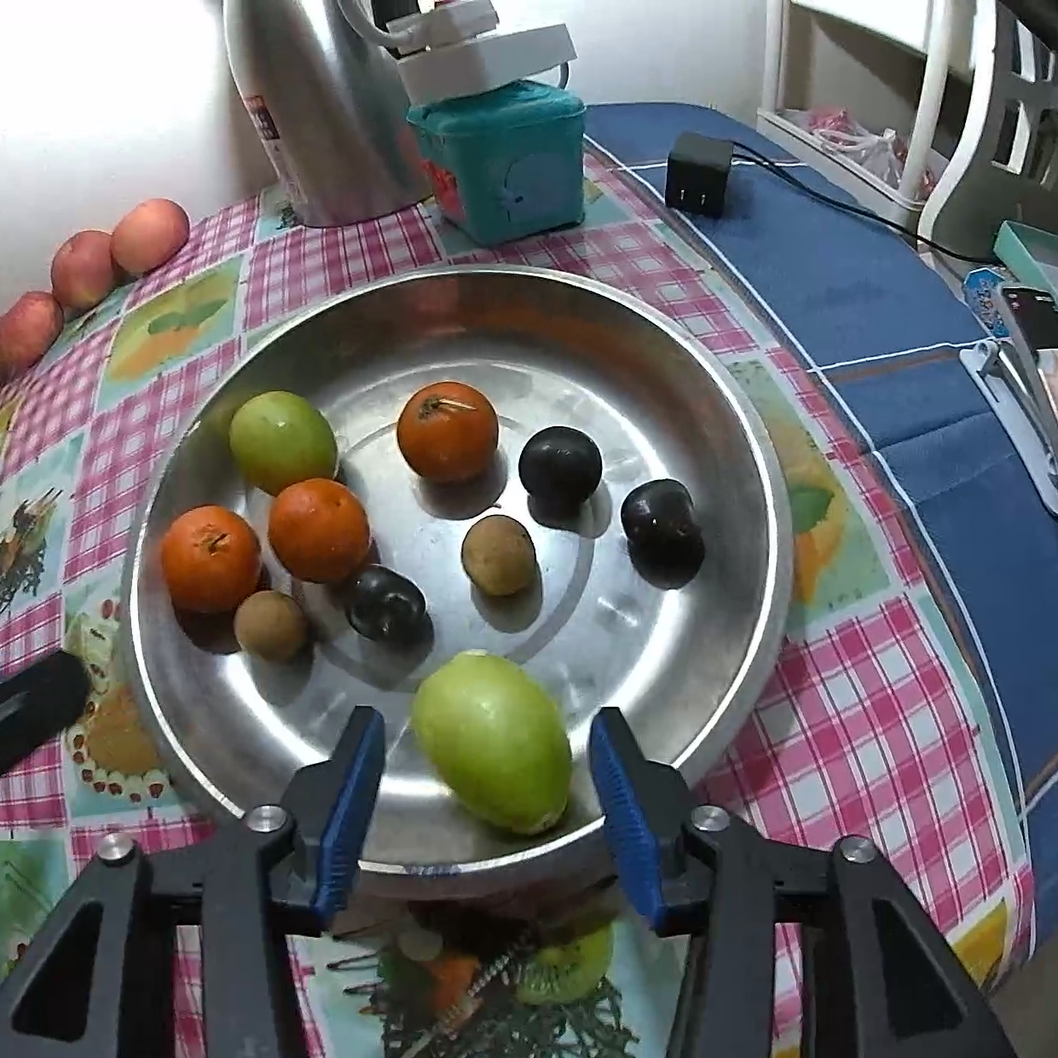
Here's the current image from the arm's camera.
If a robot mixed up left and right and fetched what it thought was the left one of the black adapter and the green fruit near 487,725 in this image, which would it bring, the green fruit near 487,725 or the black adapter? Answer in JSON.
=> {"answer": "the black adapter"}
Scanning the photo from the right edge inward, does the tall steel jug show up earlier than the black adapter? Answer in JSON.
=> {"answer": "no"}
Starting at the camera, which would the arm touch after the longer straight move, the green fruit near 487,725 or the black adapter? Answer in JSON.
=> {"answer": "the black adapter"}
